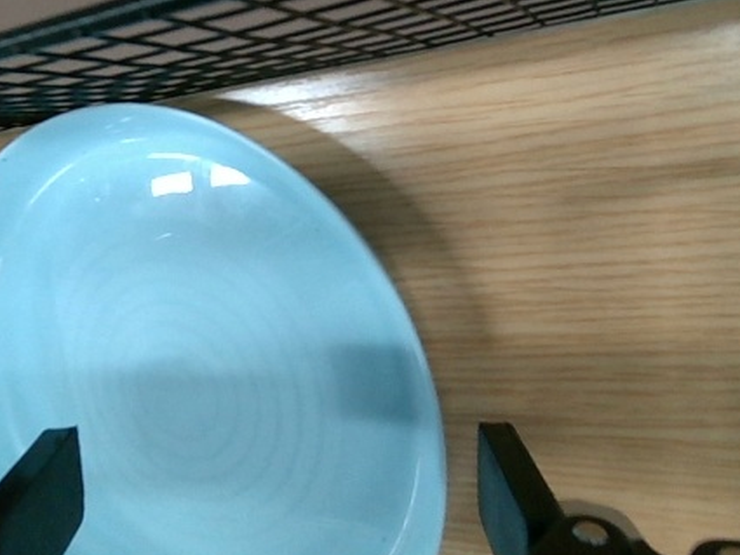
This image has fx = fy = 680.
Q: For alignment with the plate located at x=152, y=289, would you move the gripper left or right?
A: Confirmed: left.
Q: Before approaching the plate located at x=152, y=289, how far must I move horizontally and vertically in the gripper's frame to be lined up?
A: Shift 4.3 cm to the left and 2.3 cm up.
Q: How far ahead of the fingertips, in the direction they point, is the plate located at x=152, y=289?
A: Approx. 5.2 cm.
